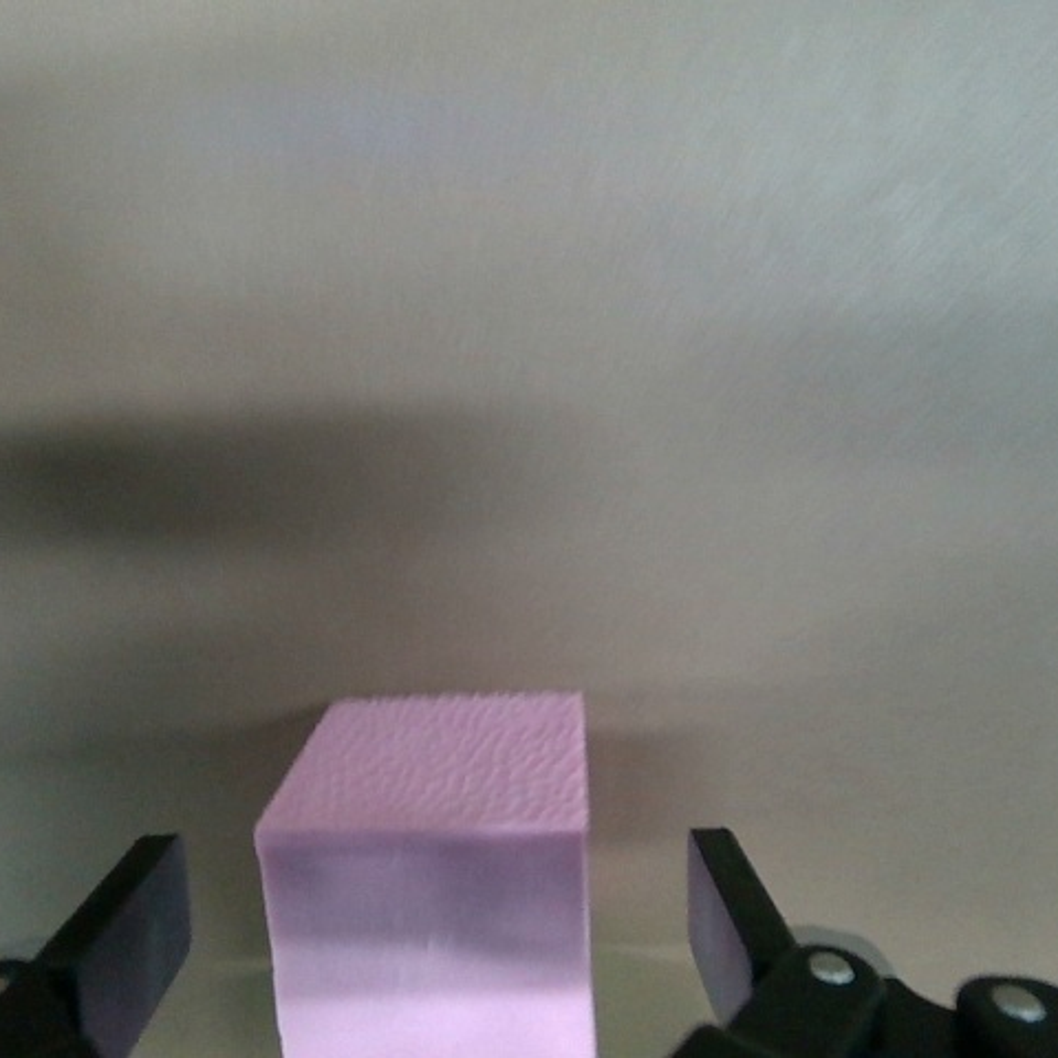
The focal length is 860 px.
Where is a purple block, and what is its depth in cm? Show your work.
Position in the image: (419, 836)
Edges: (264, 883), (586, 874)
Span in the image = √((586 - 264)² + (883 - 874)²) = 322 px
True span ≈ 5.4 cm
Distance = focal length · true span / span in the image = 860 · 5.4 / 322 = 14.4 cm
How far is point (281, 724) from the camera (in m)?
0.202
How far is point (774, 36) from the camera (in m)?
0.162
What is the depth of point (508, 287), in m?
0.177
